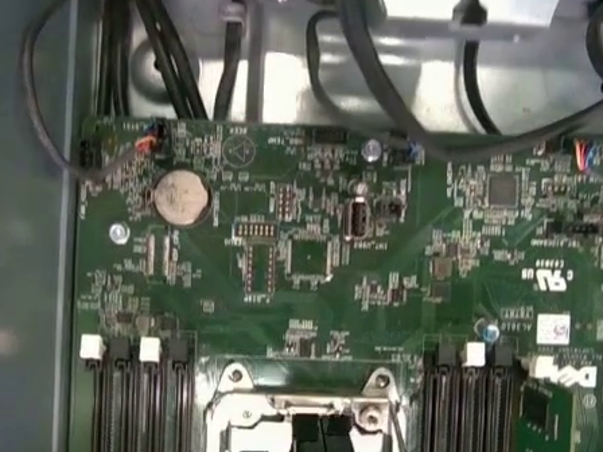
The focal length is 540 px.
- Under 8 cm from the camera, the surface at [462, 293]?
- no
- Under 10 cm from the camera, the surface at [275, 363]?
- no
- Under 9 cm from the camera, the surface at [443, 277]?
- no
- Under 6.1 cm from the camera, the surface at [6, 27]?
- no
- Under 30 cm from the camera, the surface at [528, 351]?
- yes
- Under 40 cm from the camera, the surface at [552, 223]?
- yes
